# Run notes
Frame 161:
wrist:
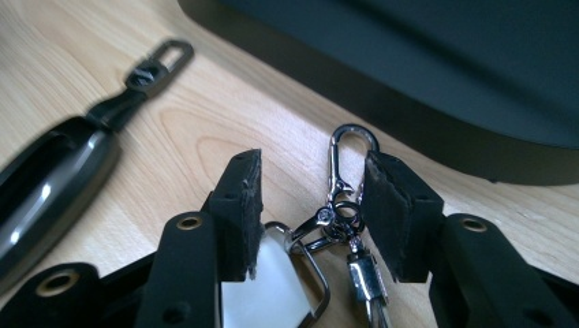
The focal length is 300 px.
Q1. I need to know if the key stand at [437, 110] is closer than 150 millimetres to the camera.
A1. Yes

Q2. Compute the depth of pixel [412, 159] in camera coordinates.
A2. About 129 millimetres

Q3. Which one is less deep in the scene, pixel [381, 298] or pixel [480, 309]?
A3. Pixel [480, 309]

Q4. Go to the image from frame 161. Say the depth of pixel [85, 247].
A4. About 125 millimetres

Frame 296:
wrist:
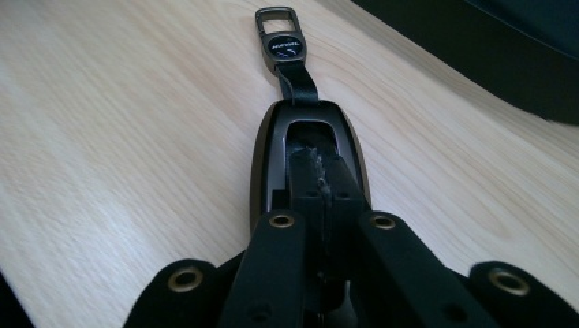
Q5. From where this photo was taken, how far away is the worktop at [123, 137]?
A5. About 119 millimetres

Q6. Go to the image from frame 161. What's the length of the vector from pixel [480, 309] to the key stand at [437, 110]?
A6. About 74 millimetres

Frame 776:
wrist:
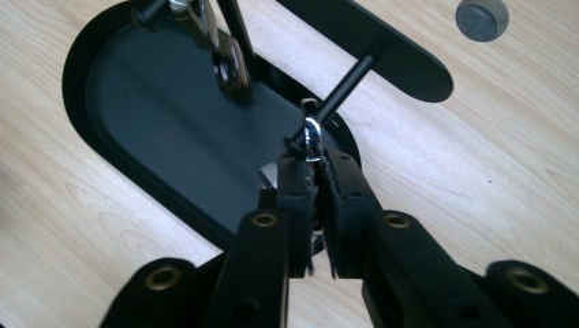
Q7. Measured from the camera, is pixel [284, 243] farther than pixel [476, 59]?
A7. No

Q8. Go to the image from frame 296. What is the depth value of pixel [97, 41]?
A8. About 140 millimetres

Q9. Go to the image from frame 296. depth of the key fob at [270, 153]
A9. About 89 millimetres

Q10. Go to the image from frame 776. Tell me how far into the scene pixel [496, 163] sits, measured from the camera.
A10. About 274 millimetres

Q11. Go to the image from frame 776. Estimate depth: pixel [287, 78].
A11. About 263 millimetres

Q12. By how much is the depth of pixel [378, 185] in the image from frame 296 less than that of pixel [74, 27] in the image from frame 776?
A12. 187 millimetres

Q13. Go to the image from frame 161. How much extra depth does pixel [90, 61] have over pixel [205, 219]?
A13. About 110 millimetres

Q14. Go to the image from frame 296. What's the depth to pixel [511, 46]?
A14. About 126 millimetres

